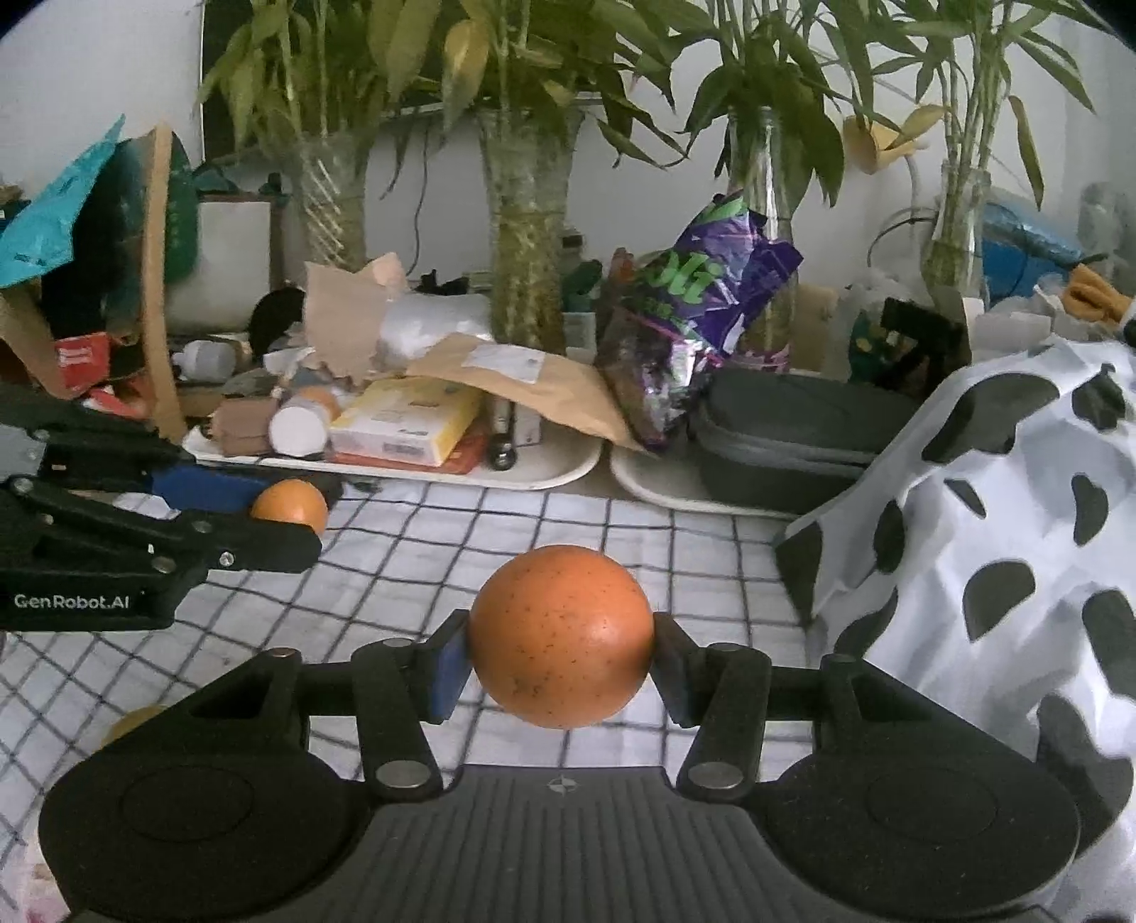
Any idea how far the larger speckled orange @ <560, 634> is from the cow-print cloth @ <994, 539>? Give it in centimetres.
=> 25.1 cm
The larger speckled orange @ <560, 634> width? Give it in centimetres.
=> 4.3 cm
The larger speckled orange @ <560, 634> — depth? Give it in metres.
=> 0.112 m
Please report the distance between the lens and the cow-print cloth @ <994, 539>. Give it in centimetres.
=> 21.2 cm
